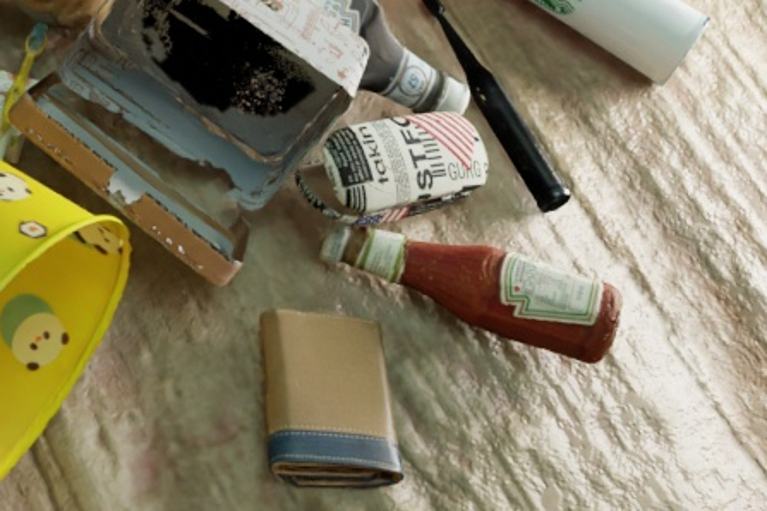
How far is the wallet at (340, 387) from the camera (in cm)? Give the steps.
Edge pixels: (331, 314), (331, 486)
True size ≈ 11.2 cm
Apparent size = 486 − 314 = 172 px
Focal length ≈ 1570 px
Distance from the camera = focal length × true size ÷ apparent size = 1570 × 11.2 ÷ 172 = 102.2 cm
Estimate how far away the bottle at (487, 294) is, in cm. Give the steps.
Edge pixels: (326, 235), (616, 331)
True size ≈ 21.1 cm
Apparent size = √((616 − 326)² + (331 − 235)²) = 305 px
Distance from the camera = focal length × true size ÷ apparent size = 1570 × 21.1 ÷ 305 = 108.6 cm
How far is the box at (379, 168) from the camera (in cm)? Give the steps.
Edge pixels: (296, 184), (485, 147)
True size ≈ 13.6 cm
Apparent size = √((485 − 296)² + (184 − 147)²) = 193 px
Distance from the camera = focal length × true size ÷ apparent size = 1570 × 13.6 ÷ 193 = 110.6 cm
